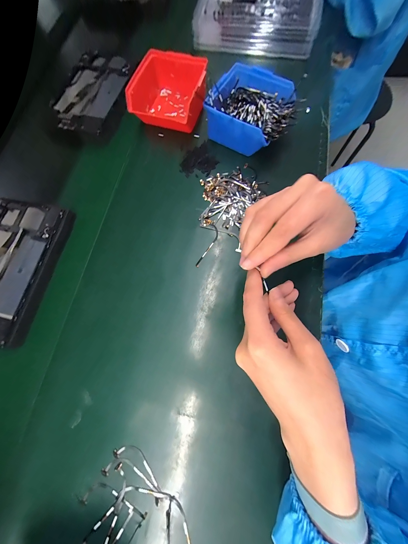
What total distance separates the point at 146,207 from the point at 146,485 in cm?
42.3

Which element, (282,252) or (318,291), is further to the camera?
(318,291)

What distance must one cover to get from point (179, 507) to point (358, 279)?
37.5 centimetres

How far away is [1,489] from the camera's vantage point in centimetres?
24.2

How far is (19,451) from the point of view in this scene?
0.25 meters

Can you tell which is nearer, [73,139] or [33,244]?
[33,244]

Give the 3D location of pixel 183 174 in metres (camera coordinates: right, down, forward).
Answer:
(-0.041, -0.192, 0.372)

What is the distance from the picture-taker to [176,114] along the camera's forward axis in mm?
404

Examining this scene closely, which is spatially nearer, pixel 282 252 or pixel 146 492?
pixel 282 252

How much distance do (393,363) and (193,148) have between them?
0.46 m

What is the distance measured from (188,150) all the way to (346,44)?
651 mm

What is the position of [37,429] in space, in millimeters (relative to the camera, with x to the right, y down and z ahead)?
(-231, 218, 262)

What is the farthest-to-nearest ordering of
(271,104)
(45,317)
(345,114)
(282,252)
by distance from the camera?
(345,114) → (271,104) → (45,317) → (282,252)

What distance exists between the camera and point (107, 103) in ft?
1.31

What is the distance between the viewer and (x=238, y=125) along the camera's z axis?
321 millimetres

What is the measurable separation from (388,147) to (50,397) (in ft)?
5.08

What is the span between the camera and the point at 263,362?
0.434ft

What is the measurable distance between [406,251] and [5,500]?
1.948 ft

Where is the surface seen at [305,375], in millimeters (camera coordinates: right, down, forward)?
(69, 70, 128)

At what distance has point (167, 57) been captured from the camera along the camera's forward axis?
0.38m

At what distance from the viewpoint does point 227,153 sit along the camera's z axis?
38.2cm

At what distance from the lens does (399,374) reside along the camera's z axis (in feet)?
0.66

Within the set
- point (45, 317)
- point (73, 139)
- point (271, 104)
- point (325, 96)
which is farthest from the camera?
point (325, 96)
